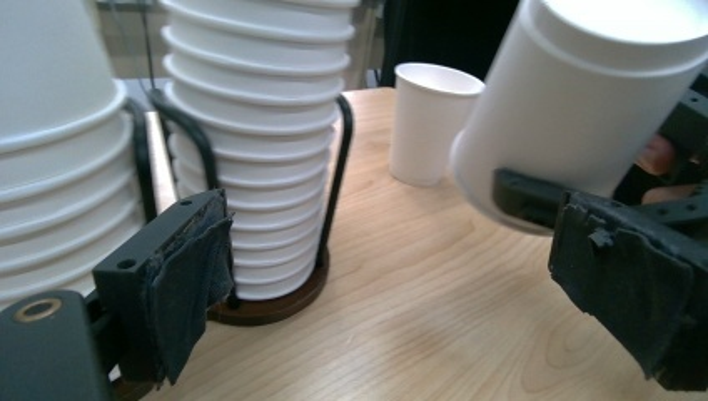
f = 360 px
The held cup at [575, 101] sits 141 mm from the camera.
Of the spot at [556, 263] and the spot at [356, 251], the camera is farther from the spot at [356, 251].
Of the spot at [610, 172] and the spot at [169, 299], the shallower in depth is the spot at [169, 299].
